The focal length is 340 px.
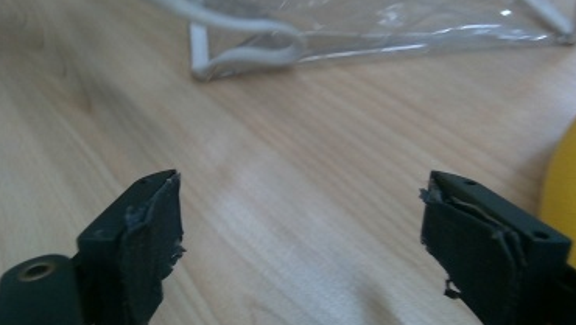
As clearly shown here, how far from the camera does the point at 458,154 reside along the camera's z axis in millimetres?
169

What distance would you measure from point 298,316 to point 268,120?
9.9 centimetres

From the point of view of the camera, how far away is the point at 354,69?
20.8 cm

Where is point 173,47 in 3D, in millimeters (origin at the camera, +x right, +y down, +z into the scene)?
(-75, -75, 220)

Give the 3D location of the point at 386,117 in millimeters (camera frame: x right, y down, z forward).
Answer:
(53, -24, 184)

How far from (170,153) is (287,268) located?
0.267 feet

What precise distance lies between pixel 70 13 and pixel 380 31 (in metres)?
0.225

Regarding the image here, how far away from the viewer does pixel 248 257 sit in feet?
0.440

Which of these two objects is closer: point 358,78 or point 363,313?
point 363,313

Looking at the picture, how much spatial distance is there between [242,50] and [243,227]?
10.5 cm

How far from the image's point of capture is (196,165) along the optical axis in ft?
0.530

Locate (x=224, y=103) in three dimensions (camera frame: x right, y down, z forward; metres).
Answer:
(-0.035, -0.033, 0.188)

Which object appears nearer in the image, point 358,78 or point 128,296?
point 128,296

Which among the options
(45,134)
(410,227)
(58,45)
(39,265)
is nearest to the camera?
(39,265)

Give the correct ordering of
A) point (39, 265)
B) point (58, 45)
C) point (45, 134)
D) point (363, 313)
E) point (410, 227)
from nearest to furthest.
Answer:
point (39, 265) < point (363, 313) < point (410, 227) < point (45, 134) < point (58, 45)

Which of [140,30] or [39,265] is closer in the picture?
[39,265]

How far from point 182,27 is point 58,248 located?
16.5 cm

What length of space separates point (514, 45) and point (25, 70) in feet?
1.020

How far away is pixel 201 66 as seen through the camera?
19.6cm

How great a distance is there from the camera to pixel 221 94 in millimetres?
193

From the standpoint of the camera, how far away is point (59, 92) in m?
0.192

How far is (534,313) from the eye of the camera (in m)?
0.066

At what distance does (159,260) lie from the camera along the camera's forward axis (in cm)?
7.8
